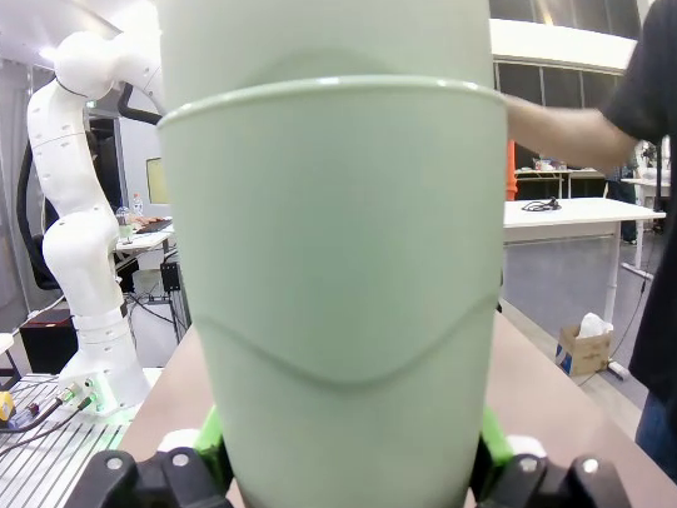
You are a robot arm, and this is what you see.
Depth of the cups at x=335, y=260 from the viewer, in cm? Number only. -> 6.9
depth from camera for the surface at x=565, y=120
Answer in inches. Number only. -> 21.4
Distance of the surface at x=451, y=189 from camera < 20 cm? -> Yes.
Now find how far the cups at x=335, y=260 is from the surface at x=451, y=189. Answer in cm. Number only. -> 2.2
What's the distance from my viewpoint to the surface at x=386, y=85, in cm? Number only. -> 6.2
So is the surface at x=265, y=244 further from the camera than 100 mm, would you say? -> No.
